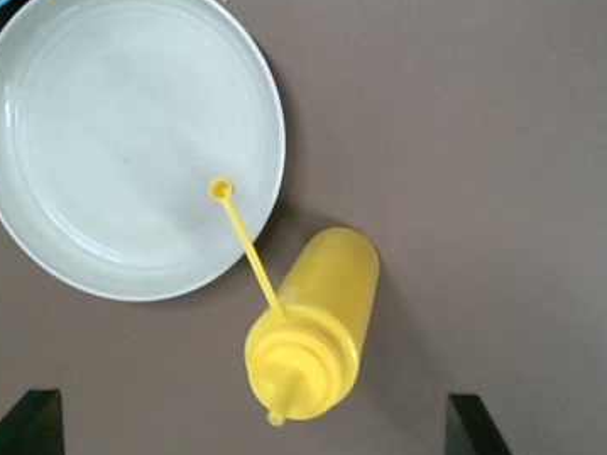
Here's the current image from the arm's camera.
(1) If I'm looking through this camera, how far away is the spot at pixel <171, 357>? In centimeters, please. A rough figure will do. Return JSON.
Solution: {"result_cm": 45}
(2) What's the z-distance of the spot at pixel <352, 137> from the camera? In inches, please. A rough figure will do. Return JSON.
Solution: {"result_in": 15}
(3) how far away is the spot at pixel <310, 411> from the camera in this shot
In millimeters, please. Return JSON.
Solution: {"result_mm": 268}
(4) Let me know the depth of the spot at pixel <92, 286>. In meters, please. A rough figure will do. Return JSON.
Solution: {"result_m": 0.41}
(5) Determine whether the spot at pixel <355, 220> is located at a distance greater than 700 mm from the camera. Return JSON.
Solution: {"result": false}
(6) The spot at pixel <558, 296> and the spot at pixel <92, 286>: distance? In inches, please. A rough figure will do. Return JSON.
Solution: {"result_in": 11}
